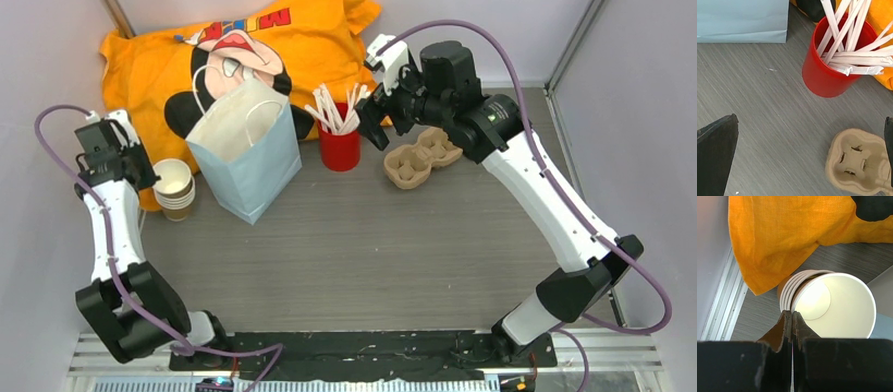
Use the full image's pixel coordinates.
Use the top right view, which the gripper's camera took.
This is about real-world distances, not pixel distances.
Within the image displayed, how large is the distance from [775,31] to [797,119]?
0.574ft

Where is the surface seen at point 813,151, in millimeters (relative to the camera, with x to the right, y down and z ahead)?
(36, 104, 488)

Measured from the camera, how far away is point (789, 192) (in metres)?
0.469

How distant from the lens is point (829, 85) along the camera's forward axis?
0.432 metres

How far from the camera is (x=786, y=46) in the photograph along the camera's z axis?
532 millimetres

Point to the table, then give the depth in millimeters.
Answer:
[810,121], 501 millimeters

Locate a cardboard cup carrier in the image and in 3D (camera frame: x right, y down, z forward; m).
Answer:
(855, 164), at (0.114, 0.123, 0.466)

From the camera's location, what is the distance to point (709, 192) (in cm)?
11.4

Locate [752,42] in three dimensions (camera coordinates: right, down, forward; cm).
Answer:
(-8.5, -11.3, 51.8)

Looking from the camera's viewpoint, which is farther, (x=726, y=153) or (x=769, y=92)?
(x=769, y=92)

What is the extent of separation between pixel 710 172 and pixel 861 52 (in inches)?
12.65

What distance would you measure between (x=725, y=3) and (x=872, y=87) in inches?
12.97

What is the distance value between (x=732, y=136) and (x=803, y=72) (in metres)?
0.364

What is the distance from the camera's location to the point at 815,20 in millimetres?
506

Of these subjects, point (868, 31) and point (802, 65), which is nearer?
point (868, 31)

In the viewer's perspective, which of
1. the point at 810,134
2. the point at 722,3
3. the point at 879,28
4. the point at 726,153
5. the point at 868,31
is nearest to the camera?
the point at 726,153

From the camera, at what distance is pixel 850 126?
1.656ft

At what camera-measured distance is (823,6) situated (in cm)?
36.1

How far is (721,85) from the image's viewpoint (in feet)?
1.651
